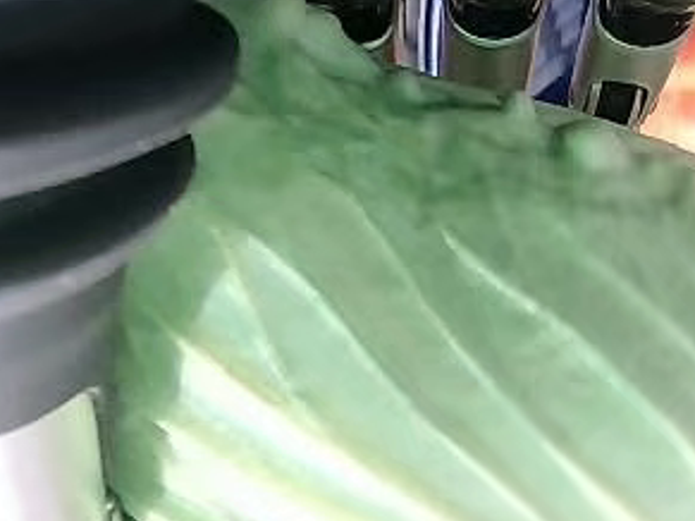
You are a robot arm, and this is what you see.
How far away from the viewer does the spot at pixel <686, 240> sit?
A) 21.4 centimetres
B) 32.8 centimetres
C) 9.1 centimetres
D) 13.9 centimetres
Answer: C) 9.1 centimetres
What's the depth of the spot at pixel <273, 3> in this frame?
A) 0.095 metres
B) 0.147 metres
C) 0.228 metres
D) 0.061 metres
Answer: A) 0.095 metres
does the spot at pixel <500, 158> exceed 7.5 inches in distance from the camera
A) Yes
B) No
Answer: B) No
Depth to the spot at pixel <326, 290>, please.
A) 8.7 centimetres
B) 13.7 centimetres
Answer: A) 8.7 centimetres
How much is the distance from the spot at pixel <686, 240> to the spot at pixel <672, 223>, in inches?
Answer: 0.1 inches
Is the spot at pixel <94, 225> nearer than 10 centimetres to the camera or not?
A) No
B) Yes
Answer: B) Yes
